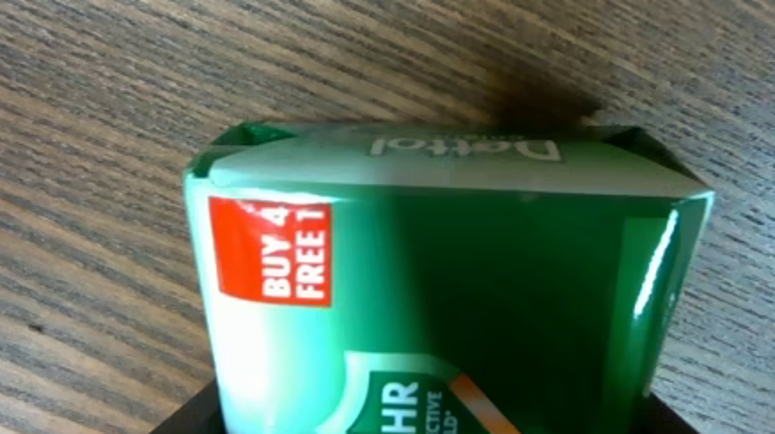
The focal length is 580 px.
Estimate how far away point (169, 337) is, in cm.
9.6
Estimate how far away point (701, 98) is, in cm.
8.3
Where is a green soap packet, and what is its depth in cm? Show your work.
Location: (442, 266)
Opposite edges: (206, 310), (671, 310)
Size in pixels = 671 - 206 = 465 px
Real size ≈ 5.0 cm
Distance from the camera = focal length * real size / size in pixels = 580 * 5.0 / 465 = 6.2 cm
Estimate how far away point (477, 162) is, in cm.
6.5
